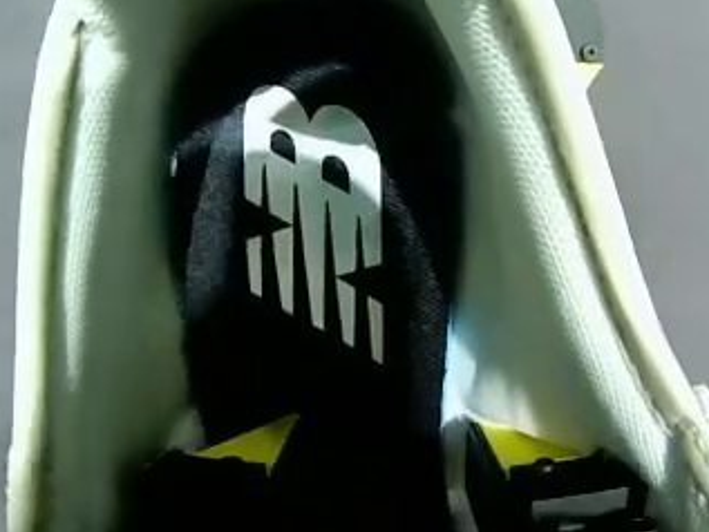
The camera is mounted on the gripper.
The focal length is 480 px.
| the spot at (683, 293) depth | 0.141 metres |
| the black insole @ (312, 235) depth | 0.097 metres |
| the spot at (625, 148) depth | 0.139 metres |
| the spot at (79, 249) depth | 0.056 metres |
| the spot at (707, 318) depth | 0.141 metres |
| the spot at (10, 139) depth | 0.134 metres |
